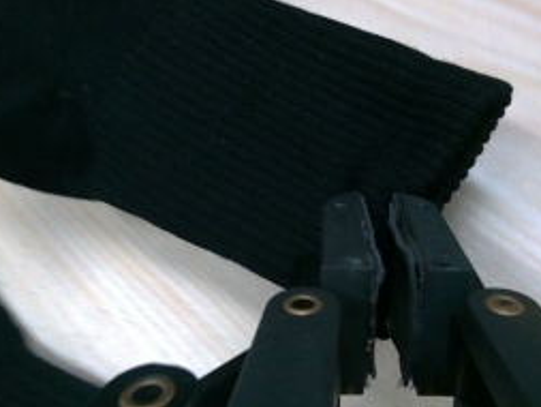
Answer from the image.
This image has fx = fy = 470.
What depth does the camera see the surface at column 63, row 206 at in cm?
16.7

how far away is the surface at column 195, row 255 from the camera in this shot
Measure in cm.
14.5

Estimate how far from the lens the surface at column 58, row 178 is. Measure in cm.
14.9

I'm checking: the surface at column 326, row 65 further than 7.2 cm from the camera? Write 1 for yes and 0 for no.
1

Is the surface at column 492, row 146 more than 7 cm from where the picture was taken? Write 1 for yes and 0 for no.
1

